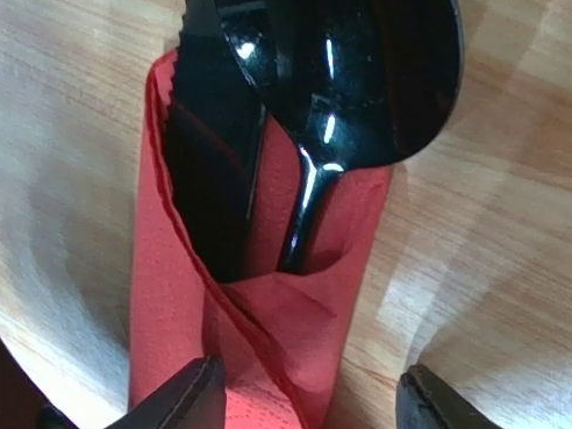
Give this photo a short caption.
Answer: Black cutlery in a red napkin
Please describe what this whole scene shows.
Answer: A folded red napkin lies on a light wood-grain surface, with a glossy black spoon and a black serrated knife tucked into it. Two dark gripper fingertips show at the bottom edge of the picture.
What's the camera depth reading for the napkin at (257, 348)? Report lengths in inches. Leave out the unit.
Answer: 5.7
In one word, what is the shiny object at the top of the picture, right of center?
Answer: Spoon
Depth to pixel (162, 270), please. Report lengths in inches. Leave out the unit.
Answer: 5.8
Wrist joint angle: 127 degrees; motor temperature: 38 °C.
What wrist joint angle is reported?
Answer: The reported wrist joint angle is 127 degrees.
